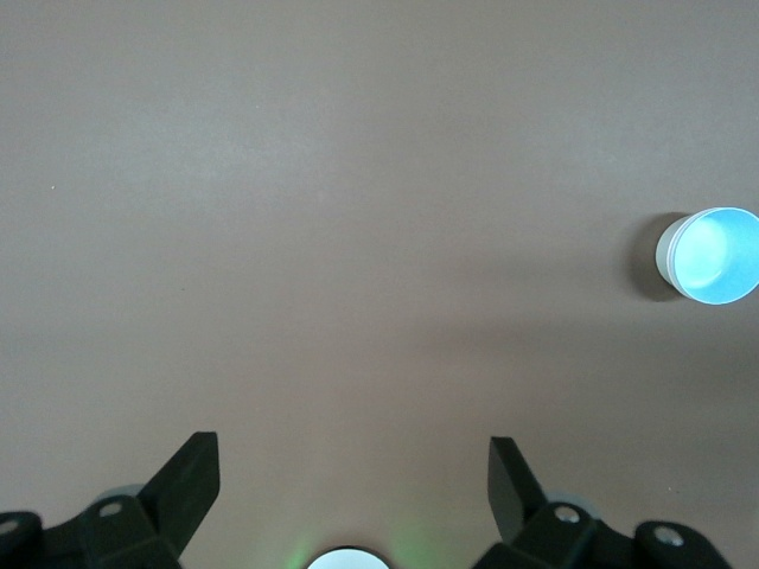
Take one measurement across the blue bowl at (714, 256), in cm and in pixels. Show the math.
Physical size ≈ 11.7 cm
Opposite edges: (706, 210), (706, 304)
Size in pixels = 304 - 210 = 94 px
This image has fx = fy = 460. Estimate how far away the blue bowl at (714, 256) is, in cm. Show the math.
Distance from the camera = focal length · physical size / size in pixels = 460 · 11.7 / 94 = 57.3 cm
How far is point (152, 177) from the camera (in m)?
0.59
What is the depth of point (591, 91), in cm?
57.6
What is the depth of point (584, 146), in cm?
58.8
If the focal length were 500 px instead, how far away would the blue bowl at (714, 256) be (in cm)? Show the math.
Distance from the camera = focal length · physical size / size in pixels = 500 · 11.7 / 94 = 62.2 cm
